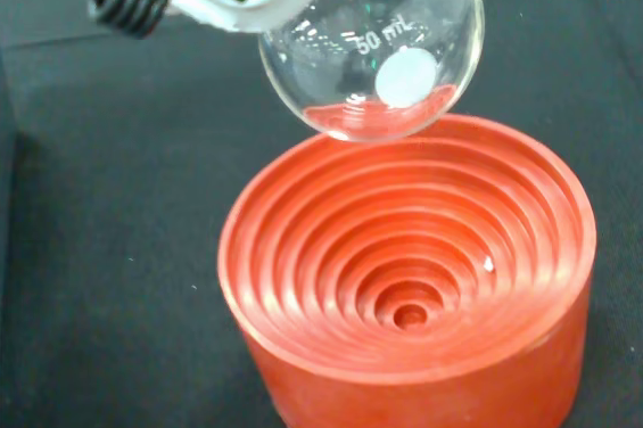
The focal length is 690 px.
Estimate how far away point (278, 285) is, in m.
0.189
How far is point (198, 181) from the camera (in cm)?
28.6
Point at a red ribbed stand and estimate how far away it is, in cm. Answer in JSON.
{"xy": [407, 277], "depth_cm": 20.8}
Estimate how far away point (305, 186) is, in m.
0.204
